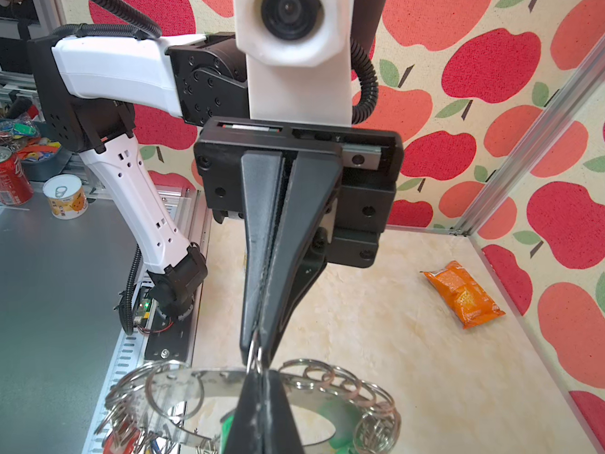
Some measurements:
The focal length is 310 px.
Quick one: in the image, is the orange foil packet right of the flat grey metal disc or left of it?
Answer:
Right
Is the orange foil packet too wide to be grasped by fingers that can open only to 5cm? (Y/N)
Answer:
Y
With respect to the flat grey metal disc, where is the orange foil packet in depth from the camera: farther or closer?
Answer:
Farther
